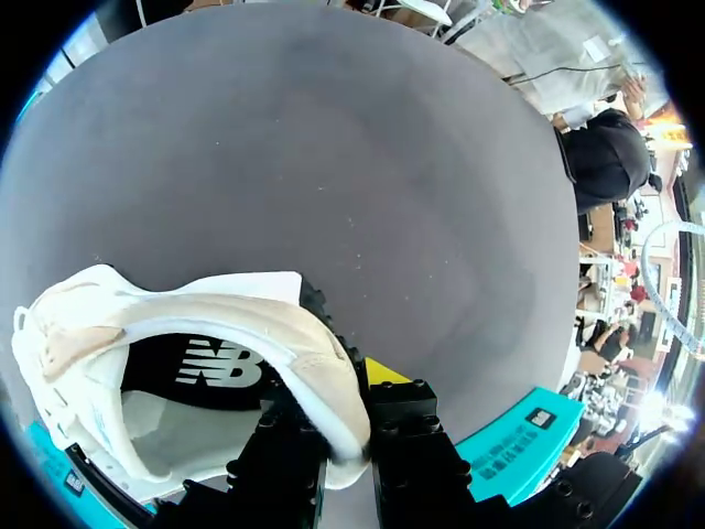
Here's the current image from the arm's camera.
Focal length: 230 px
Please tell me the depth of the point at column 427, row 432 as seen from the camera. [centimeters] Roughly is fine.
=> It's roughly 6 cm from the lens.
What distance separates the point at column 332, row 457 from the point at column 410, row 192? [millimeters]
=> 206 mm or so.
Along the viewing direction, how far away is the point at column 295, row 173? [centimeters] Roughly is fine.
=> That's 17 cm.
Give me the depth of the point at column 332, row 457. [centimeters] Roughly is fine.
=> About 6 cm from the camera.
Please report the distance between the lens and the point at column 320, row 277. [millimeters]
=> The camera is 179 mm from the point at column 320, row 277.
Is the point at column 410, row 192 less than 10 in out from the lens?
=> yep
